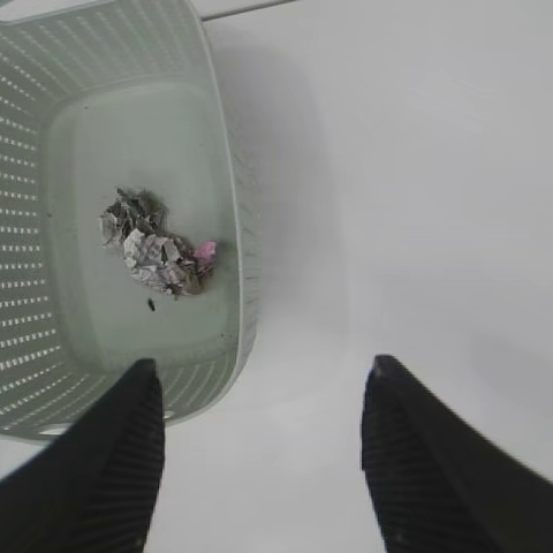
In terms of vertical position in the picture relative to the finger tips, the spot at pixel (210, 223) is further up.
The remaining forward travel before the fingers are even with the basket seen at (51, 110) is 271 millimeters.
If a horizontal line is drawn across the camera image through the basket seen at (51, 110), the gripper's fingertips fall below it.
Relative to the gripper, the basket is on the left.
